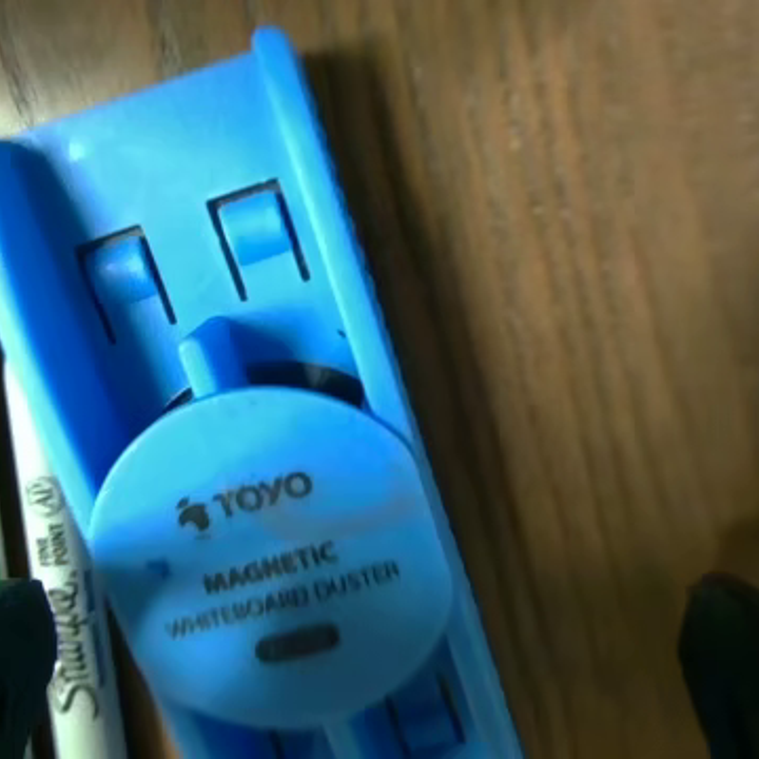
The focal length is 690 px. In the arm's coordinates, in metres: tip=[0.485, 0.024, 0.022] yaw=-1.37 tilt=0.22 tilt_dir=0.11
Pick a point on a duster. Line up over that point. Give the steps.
Duster: at (264, 526)
Going straight down, the gripper lands at: (356, 609)
Gap right in the picture: about -0.014 m
Gap up in the picture: about 0.013 m
Picture right, in the arm's axes = (cos(yaw), sin(yaw)) = (cos(-1.37), sin(-1.37)) = (0.199, -0.980)
Picture up, in the arm's axes = (-sin(yaw), cos(yaw)) = (0.980, 0.199)
Move = gap right * picture right + gap up * picture up = -0.014 * (0.199, -0.980) + 0.013 * (0.980, 0.199) = (0.010, 0.016) m
Target = tip + move = (0.485, 0.024) + (0.010, 0.016) = (0.495, 0.040) m
Length of the move = sqrt(0.010^2 + 0.016^2) = 0.019 m
Lined up to begin with (within 0.02 m)? 0.019 < 0.02, so yes
